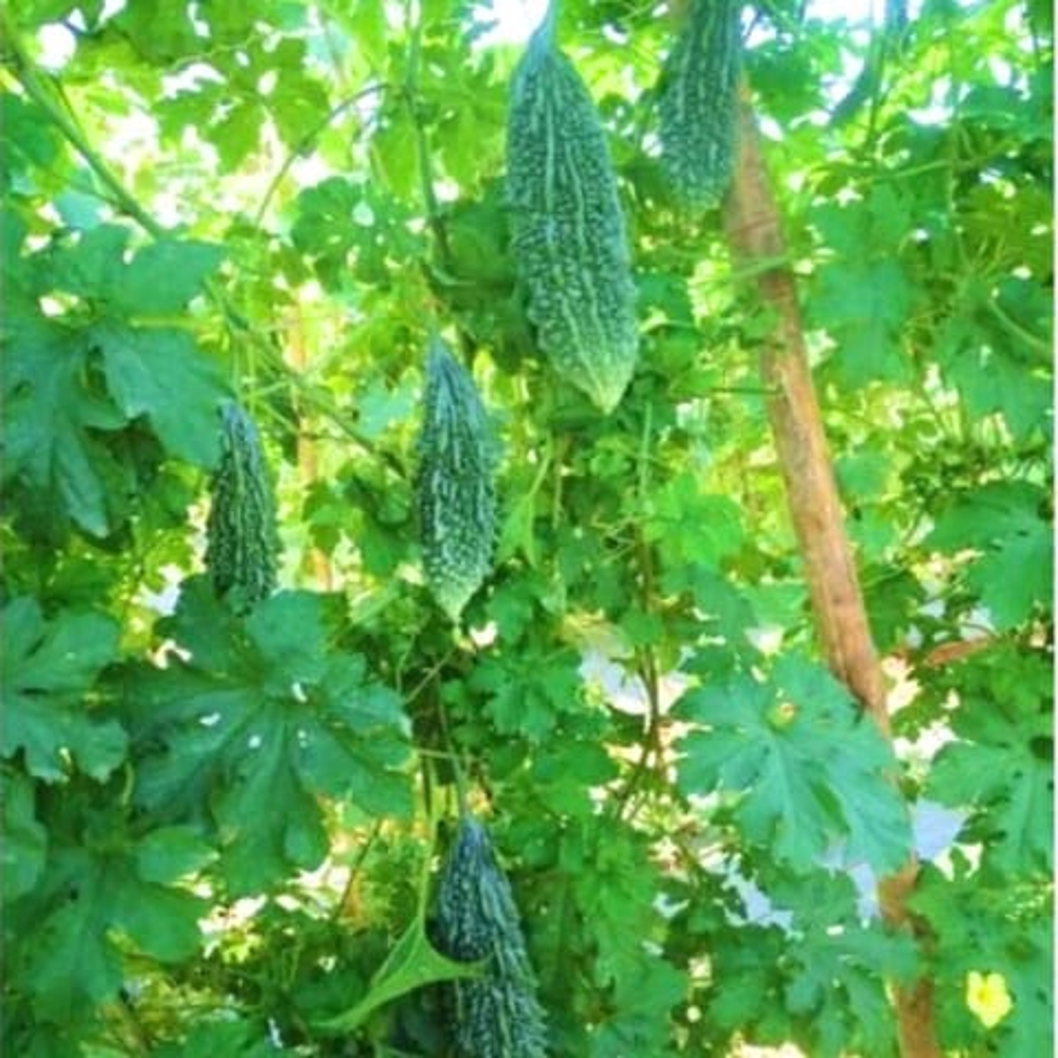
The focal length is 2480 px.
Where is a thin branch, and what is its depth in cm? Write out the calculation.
Pixel: (309, 144)
Opposite edges: (252, 221), (380, 82)
Size in pixels = sqrt((380 - 252)^2 + (221 - 82)^2) = 189 px
Actual size ≈ 10.2 cm
Distance from the camera = focal length * actual size / size in pixels = 2480 * 10.2 / 189 = 133.8 cm
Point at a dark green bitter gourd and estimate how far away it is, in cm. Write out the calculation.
Pixel: (569, 223)
Opposite edges: (538, 29), (605, 408)
Size in pixels = sqrt((605 - 538)^2 + (408 - 29)^2) = 385 px
Actual size ≈ 18.8 cm
Distance from the camera = focal length * actual size / size in pixels = 2480 * 18.8 / 385 = 121.1 cm
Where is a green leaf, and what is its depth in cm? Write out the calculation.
Pixel: (267, 732)
Opposite edges: (190, 583), (325, 854)
Size in pixels = sqrt((325 - 190)^2 + (854 - 583)^2) = 303 px
Actual size ≈ 14.4 cm
Distance from the camera = focal length * actual size / size in pixels = 2480 * 14.4 / 303 = 117.9 cm
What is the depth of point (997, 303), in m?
1.289
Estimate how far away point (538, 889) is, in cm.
135.0
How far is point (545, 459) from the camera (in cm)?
130.0
